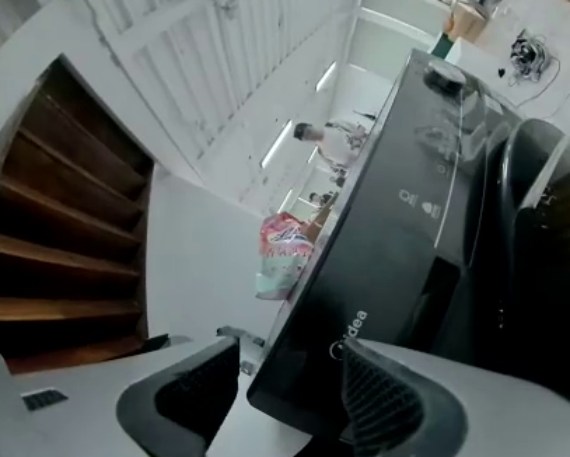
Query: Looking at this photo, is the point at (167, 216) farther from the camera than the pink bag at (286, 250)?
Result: yes
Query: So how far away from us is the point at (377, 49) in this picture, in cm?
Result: Roughly 406.1 cm.
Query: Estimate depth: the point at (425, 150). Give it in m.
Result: Depth: 0.208 m.
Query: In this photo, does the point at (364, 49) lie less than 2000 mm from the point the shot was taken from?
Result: no
